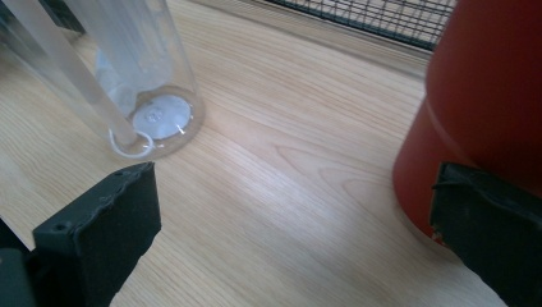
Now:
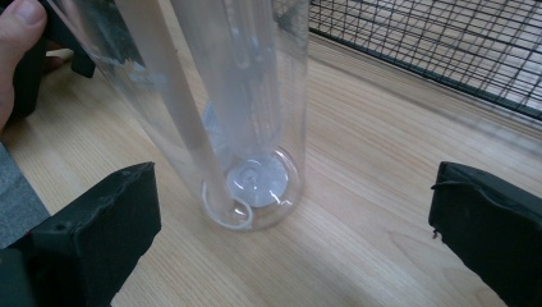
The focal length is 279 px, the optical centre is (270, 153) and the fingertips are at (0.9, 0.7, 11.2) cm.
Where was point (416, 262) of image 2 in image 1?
[296, 167]
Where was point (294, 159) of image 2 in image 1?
[195, 95]
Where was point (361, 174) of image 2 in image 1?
[257, 103]
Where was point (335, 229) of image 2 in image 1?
[229, 149]
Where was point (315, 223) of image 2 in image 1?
[211, 146]
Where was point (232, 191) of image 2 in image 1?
[137, 128]
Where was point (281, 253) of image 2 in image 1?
[179, 174]
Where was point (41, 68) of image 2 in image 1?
out of view
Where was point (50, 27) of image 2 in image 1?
out of view
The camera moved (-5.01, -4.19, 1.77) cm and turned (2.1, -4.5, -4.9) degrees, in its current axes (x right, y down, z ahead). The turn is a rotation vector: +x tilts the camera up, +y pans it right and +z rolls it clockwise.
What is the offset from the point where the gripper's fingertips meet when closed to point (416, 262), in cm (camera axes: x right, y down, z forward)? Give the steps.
Match in image 1: (296, 167)
Lens distortion: small
With the camera's turn undone = (296, 167) rotated by (-2.1, 4.5, 4.9) degrees = (317, 181)
Parallax in x = 317 − 416 = -99 px
Pixels from centre = 317 − 270 = 47 px
Depth = (focal length × move right − pixels from centre × move ahead) ÷ parallax = (279 × (-5.01) − 47 × 1.77) ÷ (-99) = (-1397.79 − 83.19) ÷ (-99) = -1480.98 ÷ (-99) = 15.0 cm
Right of the camera = (x − centre x) × depth ÷ focal length = (416 − 270) × 15.0 ÷ 279 = 7.8 cm
Down from the camera = (y − centre y) × depth ÷ focal length = (262 − 153) × 15.0 ÷ 279 = 5.9 cm
Offset = (right, down, depth) − fingertips = (7.8, 5.9, 15.0) − (0.9, 0.7, 11.2) = (6.9, 5.2, 3.8) cm
Is that point where the fingertips would close? no
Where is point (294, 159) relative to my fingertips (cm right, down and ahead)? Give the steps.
Match in image 1: (195, 95)
Lens distortion: small
With the camera's turn undone = (195, 95) rotated by (-2.1, 4.5, 4.9) degrees = (223, 101)
Parallax in x = 223 − 294 = -71 px
Pixels from centre = 223 − 270 = -47 px
Depth = (focal length × move right − pixels from centre × move ahead) ÷ parallax = (279 × (-5.01) − (-47) × 1.77) ÷ (-71) = (-1397.79 − (-83.19)) ÷ (-71) = -1314.6 ÷ (-71) = 18.5 cm
Right of the camera = (x − centre x) × depth ÷ focal length = (294 − 270) × 18.5 ÷ 279 = 1.6 cm
Down from the camera = (y − centre y) × depth ÷ focal length = (159 − 153) × 18.5 ÷ 279 = 0.4 cm
Offset = (right, down, depth) − fingertips = (1.6, 0.4, 18.5) − (0.9, 0.7, 11.2) = (0.7, -0.3, 7.3) cm
Is that point where the fingertips would close? no
